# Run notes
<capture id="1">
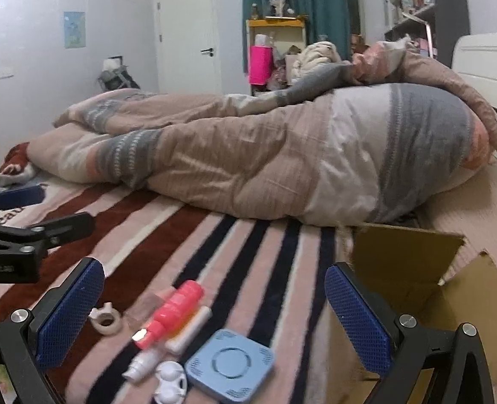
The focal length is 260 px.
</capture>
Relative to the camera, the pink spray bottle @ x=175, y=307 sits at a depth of 30.2 cm.
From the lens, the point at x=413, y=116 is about 42.3 cm away.
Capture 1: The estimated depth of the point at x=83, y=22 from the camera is 180.4 cm.
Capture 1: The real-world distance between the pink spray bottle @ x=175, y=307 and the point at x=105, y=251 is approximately 22.0 cm.
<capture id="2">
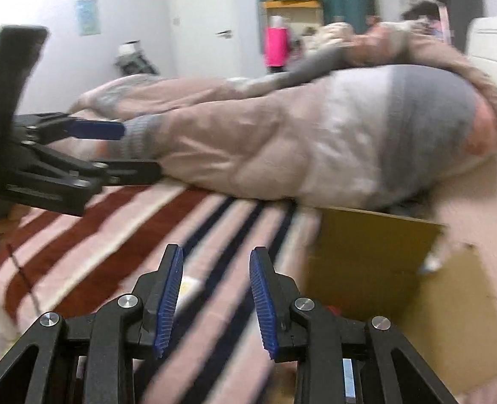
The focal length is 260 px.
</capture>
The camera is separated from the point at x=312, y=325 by 7.2 cm.
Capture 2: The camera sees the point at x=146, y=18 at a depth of 244.1 cm.
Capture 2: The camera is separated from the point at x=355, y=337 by 7.1 cm.
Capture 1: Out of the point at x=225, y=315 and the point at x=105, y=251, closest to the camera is the point at x=225, y=315.
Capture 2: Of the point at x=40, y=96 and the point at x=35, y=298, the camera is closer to the point at x=35, y=298.
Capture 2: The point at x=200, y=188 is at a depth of 61.0 cm.
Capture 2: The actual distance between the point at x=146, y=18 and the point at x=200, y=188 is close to 305.9 cm.
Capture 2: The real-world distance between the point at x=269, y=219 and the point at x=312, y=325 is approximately 44.1 cm.
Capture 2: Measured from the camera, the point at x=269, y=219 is 51.2 cm away.
